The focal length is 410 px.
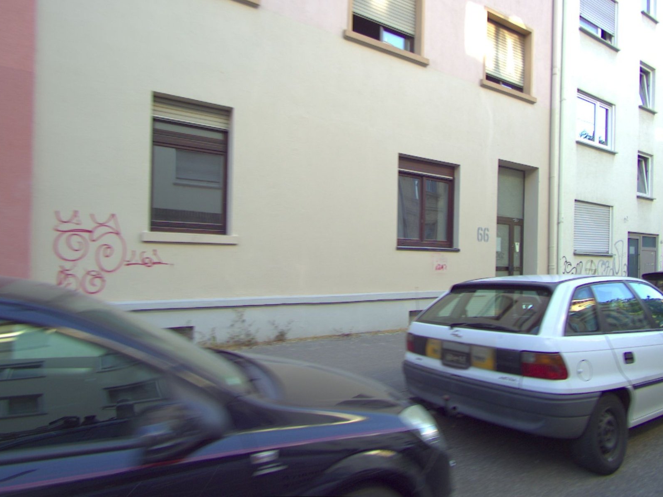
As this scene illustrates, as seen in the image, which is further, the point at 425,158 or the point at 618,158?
the point at 618,158

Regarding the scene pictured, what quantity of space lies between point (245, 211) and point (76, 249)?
2.20 meters

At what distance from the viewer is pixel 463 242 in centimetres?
857

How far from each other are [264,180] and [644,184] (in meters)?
13.2

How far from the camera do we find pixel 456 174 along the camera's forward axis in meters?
8.47

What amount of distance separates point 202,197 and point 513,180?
7.74 meters

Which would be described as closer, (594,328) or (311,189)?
(594,328)

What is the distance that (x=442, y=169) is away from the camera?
27.7 feet

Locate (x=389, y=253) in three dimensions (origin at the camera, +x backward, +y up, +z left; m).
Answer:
(-7.45, -0.08, -1.04)

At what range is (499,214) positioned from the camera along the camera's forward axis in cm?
979

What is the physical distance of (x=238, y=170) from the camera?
5.84 m

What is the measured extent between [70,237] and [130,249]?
67 cm

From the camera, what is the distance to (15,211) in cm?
434

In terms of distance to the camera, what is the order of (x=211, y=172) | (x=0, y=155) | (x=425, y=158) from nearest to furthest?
(x=0, y=155), (x=425, y=158), (x=211, y=172)

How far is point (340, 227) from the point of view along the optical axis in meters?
6.83

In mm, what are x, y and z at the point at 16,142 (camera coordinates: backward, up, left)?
(-4345, 1132, 3495)

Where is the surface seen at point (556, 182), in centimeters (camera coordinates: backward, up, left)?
(-1034, 157, -550)

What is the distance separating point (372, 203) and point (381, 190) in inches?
11.6

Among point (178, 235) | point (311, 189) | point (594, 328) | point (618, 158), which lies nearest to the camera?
point (594, 328)

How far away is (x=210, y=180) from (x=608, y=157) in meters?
10.9

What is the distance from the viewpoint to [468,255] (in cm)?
864

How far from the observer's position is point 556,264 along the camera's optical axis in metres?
10.3
